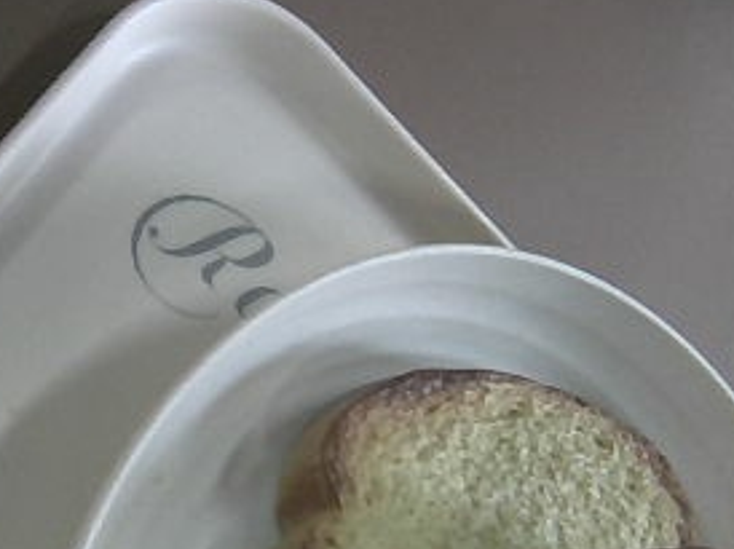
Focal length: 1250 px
Q: Depth of the point at 593,220 minus depth of the point at 253,365? Answer in cm.
A: Something like 8.7cm.
Q: Depth of the point at 719,65 minus depth of the point at 427,419? Answer in cm.
A: Something like 13.6cm.
Q: Depth of the point at 641,180 minus depth of the point at 333,309? Answer in cm.
A: Something like 9.2cm.
Q: What is the distance between the camera and the point at 116,295? Answer in cm.
A: Roughly 21.7cm.
